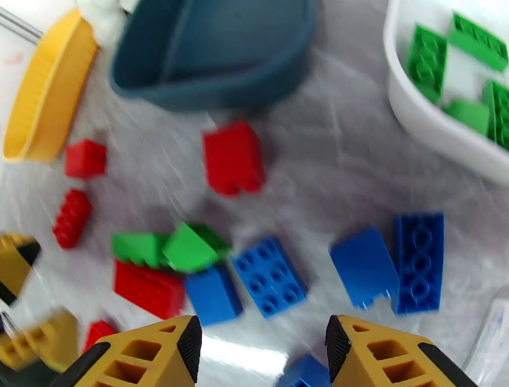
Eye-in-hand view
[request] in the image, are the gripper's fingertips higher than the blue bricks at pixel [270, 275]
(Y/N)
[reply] N
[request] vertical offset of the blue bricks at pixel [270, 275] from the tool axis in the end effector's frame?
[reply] down: 3.5 centimeters
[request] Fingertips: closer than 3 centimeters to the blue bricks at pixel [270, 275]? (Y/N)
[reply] N
